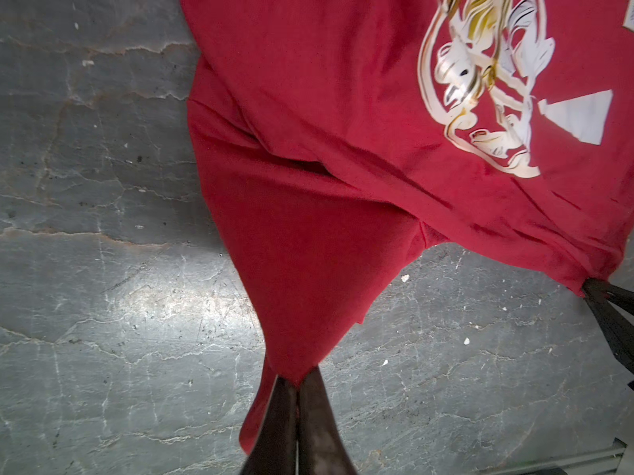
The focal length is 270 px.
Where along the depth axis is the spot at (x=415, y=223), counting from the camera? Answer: Roughly 21.6cm
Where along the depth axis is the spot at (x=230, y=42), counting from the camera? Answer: Roughly 13.8cm
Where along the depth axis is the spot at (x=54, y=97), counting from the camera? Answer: Roughly 11.4cm
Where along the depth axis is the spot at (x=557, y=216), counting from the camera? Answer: Roughly 29.5cm
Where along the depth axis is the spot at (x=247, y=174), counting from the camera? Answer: Roughly 15.7cm
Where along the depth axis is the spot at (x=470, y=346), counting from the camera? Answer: Roughly 28.1cm
